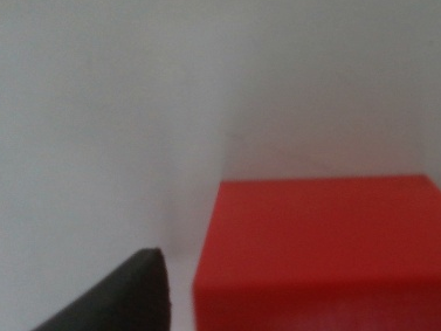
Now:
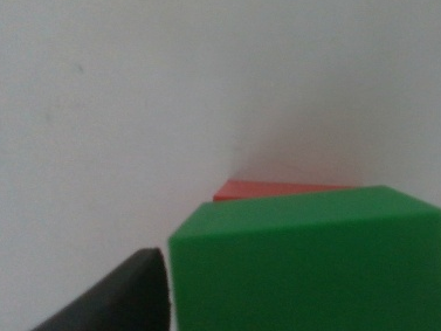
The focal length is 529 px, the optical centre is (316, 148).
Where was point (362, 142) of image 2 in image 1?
[425, 124]
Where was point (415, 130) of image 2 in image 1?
out of view
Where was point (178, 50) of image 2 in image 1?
out of view
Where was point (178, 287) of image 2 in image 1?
moved
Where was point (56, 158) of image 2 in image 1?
out of view
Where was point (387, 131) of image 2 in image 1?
out of view
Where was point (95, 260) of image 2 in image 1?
[56, 279]
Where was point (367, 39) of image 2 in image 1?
out of view
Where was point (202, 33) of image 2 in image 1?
out of view
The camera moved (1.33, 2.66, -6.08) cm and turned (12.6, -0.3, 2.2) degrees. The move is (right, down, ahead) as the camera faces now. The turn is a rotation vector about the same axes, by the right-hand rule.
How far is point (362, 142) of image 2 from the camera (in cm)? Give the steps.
Match in image 1: (425, 124)
Lens distortion: small
With the camera's turn undone = (425, 124) rotated by (-12.6, 0.3, -2.2) degrees = (431, 237)
Shift in y = 237 - 142 = 95 px
Pixels from centre = 237 - 148 = 89 px
Depth = (focal length × move down - pixels from centre × move ahead) / shift = (529 × 2.66 - 89 × (-6.08)) / 95 = (1407.14 - (-541.12)) / 95 = 1948.26 / 95 = 20.5 cm
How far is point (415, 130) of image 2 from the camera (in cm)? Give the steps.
Match in image 1: out of view, so can't triangulate
Estimated depth ≈ 20.6 cm
